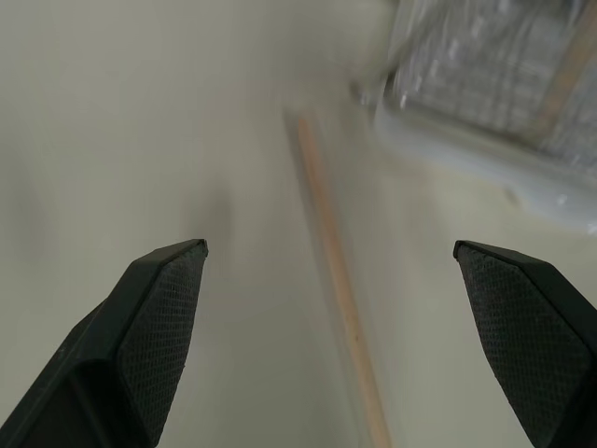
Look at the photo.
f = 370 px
Where along the depth axis is point (363, 45), counting from the camera? I'd say 6.4 inches.
Estimate the distance that separates point (289, 239) and point (424, 74). 3.5 inches or so.
dist point (336, 230) to point (349, 257)? About 0.5 inches, straight-line.
Depth reading at point (566, 427)? Maybe 2.4 inches.
Determine whether point (336, 230) is positioned at a distance of less than 5 inches from the camera. No.
What's the distance to point (289, 239) from the camera position? Approximately 5.9 inches.
